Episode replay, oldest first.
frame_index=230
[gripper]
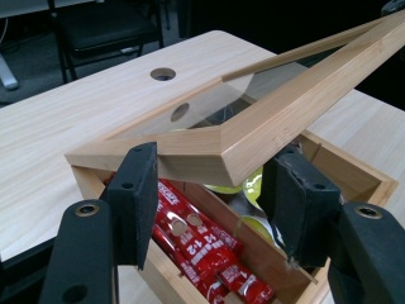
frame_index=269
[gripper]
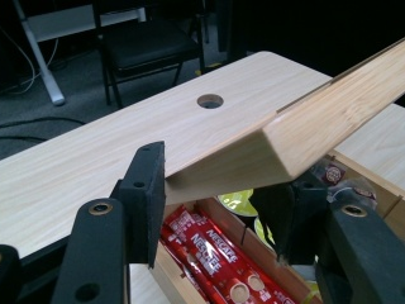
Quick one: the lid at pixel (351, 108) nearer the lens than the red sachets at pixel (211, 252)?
yep
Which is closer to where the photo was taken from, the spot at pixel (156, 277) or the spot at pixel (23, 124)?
the spot at pixel (156, 277)
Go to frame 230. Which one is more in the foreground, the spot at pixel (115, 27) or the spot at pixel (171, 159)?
the spot at pixel (171, 159)
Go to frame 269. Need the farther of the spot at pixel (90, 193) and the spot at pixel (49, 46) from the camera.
the spot at pixel (49, 46)
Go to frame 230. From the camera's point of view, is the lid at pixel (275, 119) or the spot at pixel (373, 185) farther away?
the spot at pixel (373, 185)
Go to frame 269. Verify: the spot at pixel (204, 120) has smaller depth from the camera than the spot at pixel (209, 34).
yep
